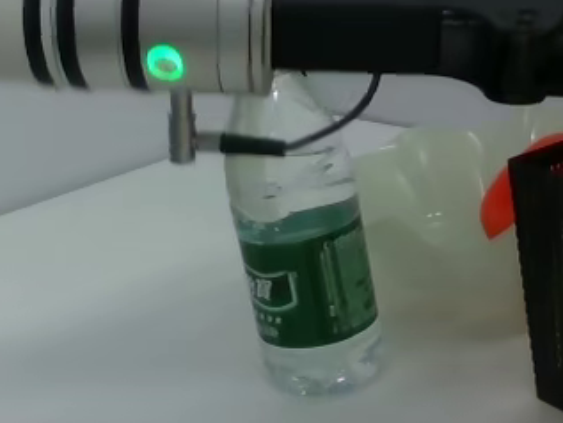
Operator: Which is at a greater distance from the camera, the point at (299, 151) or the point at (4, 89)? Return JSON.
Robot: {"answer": "point at (4, 89)"}
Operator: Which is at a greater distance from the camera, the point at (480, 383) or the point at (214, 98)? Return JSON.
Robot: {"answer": "point at (214, 98)"}
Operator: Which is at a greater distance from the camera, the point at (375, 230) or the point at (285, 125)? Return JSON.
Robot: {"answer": "point at (375, 230)"}
